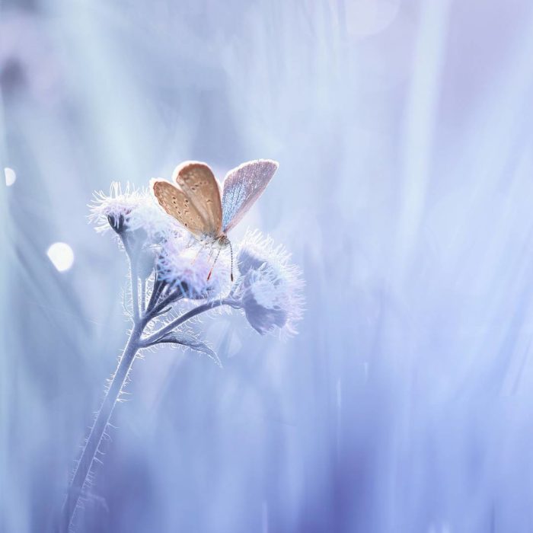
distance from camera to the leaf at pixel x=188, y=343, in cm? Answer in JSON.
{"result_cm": 10.2}
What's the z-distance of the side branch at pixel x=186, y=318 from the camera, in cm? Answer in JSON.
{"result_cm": 10.8}
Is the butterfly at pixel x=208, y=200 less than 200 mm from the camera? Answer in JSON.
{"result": true}
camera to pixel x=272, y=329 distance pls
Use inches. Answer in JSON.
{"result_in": 4.5}
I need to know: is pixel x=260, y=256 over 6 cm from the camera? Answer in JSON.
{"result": true}
